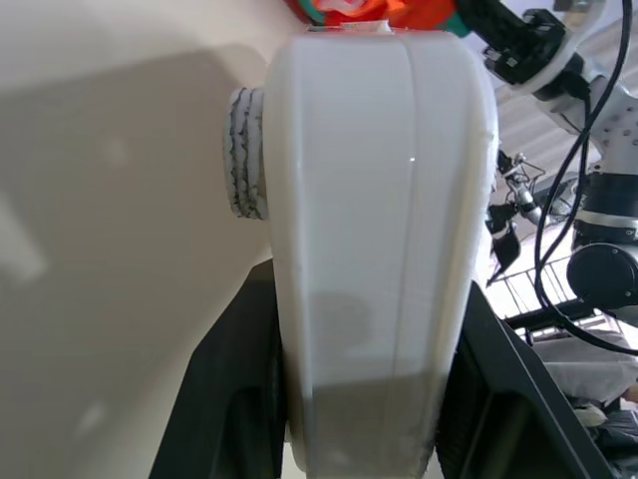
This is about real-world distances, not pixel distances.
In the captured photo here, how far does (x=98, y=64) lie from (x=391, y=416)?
0.139 m

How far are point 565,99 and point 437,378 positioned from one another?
380 millimetres

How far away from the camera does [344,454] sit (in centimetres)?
7.1

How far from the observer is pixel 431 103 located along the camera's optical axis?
0.056 m

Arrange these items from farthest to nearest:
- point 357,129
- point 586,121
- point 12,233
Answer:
point 586,121
point 12,233
point 357,129

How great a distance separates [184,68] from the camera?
16.2 centimetres

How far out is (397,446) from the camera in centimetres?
6.9

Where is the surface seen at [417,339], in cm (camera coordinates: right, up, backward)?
(1.5, -1.5, -6.0)

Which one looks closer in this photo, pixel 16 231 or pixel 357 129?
pixel 357 129

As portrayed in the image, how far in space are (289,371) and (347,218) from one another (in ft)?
0.090

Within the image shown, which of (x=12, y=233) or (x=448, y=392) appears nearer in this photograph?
(x=448, y=392)

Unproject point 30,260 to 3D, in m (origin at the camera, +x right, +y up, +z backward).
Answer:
(-0.070, -0.005, -0.095)

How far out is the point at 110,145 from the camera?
0.123 m

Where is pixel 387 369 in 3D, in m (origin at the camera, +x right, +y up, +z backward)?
(0.011, -0.020, -0.062)

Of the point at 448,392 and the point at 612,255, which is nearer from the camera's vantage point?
the point at 448,392

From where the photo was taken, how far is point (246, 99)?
65 mm

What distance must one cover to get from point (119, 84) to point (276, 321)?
0.113 meters

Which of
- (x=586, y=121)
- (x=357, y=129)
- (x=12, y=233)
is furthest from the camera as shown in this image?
(x=586, y=121)

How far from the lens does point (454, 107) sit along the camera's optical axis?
56mm

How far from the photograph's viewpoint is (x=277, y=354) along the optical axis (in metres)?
0.063

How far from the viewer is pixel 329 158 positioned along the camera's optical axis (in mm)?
56

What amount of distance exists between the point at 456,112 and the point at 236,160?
0.035 m
